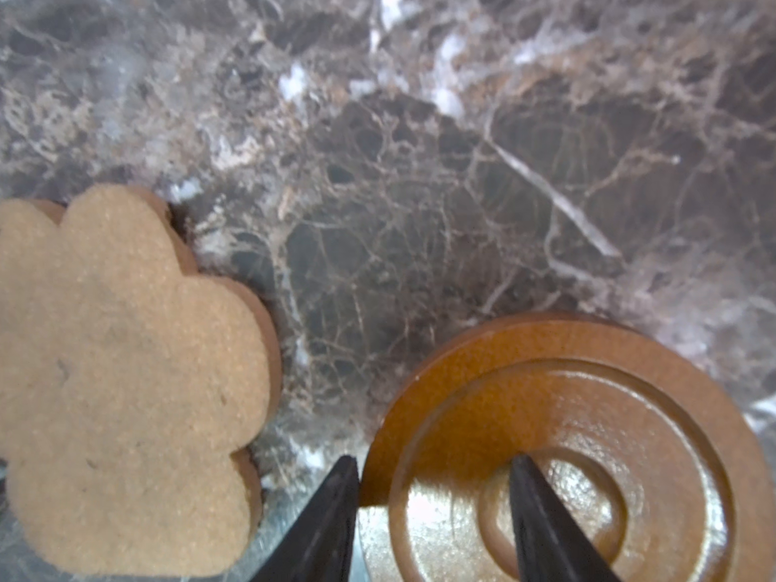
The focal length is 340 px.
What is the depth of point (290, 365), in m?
0.11
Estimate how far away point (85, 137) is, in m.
0.10
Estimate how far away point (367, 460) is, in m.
0.09
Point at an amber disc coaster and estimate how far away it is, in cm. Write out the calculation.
Position in the image: (563, 388)
Endpoints: (370, 448), (759, 448)
Span in pixels = 759 - 370 = 389 px
Real span ~ 9.5 cm
Depth = focal length * real span / span in pixels = 340 * 9.5 / 389 = 8.3 cm
